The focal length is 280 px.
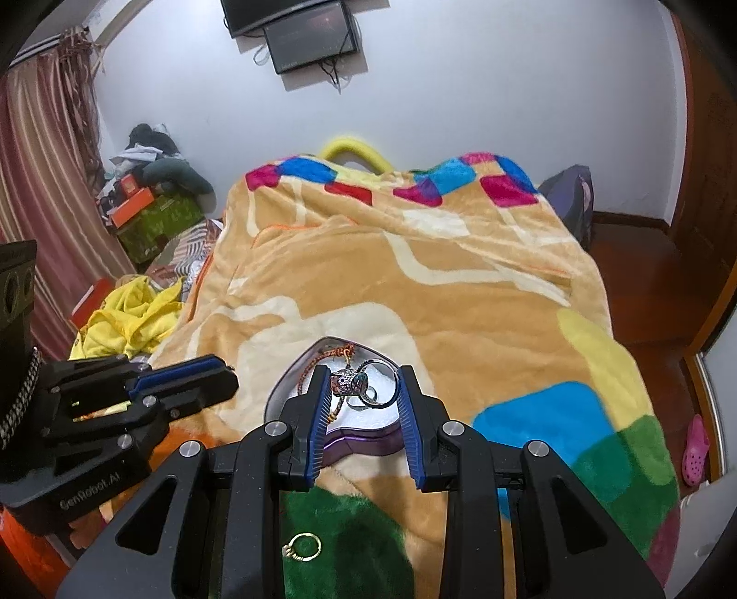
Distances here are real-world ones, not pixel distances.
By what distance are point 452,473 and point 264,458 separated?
5.1 centimetres

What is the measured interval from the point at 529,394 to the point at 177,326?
590 millimetres

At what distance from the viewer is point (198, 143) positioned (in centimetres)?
131.8

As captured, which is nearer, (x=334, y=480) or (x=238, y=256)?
(x=334, y=480)

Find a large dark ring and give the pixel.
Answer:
[380,384]

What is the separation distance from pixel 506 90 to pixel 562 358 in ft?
4.424

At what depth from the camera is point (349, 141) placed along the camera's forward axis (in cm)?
122.3

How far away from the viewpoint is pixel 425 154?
4.032 ft

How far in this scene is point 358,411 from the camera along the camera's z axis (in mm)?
176

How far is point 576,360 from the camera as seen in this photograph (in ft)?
0.568

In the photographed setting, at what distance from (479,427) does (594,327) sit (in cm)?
15.9

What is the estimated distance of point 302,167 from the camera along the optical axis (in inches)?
25.36

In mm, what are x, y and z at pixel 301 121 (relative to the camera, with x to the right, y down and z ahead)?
(-294, -921, 1199)

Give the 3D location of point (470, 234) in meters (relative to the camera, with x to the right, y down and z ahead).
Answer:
(0.201, -0.127, 0.479)

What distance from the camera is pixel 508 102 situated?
930 millimetres

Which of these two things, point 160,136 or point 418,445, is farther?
point 160,136

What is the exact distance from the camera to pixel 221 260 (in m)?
0.550

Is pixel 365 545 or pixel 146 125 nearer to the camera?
pixel 365 545
